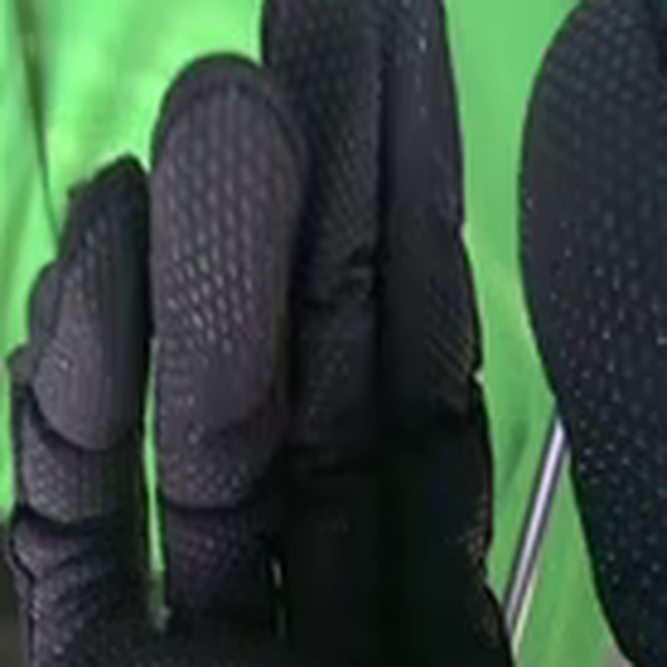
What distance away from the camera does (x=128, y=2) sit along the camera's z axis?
1128 millimetres

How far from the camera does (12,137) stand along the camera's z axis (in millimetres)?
1118

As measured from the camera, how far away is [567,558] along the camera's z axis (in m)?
1.460

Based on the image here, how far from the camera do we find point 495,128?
1194mm

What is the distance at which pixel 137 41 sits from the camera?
1.146 m

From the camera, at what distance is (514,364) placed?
133.9cm
